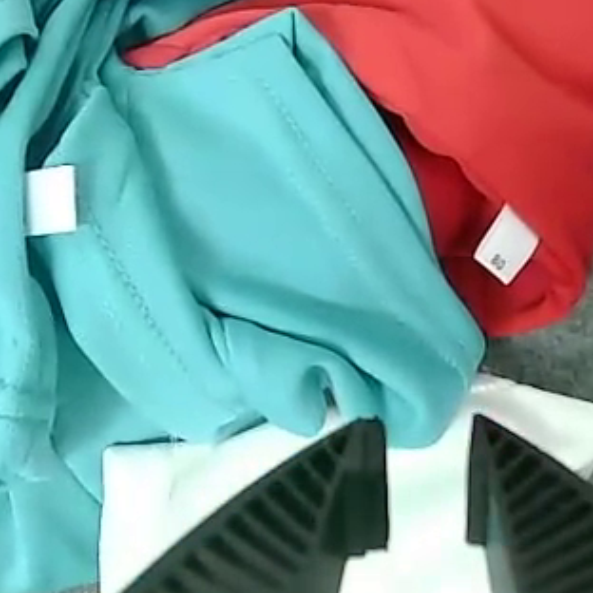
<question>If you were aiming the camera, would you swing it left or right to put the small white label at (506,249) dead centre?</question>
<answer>Right</answer>
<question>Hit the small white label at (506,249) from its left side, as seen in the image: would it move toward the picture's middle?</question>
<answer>No</answer>
